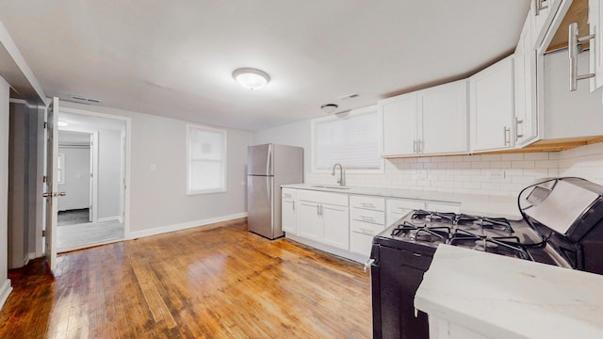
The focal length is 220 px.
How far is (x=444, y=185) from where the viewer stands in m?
2.68

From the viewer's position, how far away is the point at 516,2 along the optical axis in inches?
51.9

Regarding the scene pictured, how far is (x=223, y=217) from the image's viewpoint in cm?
488

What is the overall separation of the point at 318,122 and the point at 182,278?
122 inches

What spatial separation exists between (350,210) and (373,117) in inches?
59.9

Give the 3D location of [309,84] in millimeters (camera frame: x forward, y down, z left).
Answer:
(2572, -985, -92)

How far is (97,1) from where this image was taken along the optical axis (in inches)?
51.8

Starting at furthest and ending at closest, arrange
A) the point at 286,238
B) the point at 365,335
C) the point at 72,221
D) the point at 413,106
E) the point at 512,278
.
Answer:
1. the point at 72,221
2. the point at 286,238
3. the point at 413,106
4. the point at 365,335
5. the point at 512,278

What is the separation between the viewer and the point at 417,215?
1553 millimetres

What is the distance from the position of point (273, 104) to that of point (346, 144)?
4.42 ft

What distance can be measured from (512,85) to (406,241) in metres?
1.75

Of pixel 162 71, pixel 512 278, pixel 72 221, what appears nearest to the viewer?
pixel 512 278

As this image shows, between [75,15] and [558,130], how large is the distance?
2.93 meters

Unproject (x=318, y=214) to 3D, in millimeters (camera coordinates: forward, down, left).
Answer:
(3129, 629, -245)

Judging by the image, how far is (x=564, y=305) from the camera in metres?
0.44

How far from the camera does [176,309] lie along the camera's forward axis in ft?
6.12

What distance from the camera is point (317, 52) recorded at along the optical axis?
1.88 meters

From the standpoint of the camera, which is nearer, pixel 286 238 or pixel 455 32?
pixel 455 32

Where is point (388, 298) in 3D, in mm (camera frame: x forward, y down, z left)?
(1061, 617, -415)

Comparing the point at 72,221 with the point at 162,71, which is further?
the point at 72,221

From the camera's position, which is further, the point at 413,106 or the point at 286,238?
the point at 286,238

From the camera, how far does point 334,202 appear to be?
9.75ft

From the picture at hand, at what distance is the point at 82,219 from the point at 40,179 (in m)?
2.93
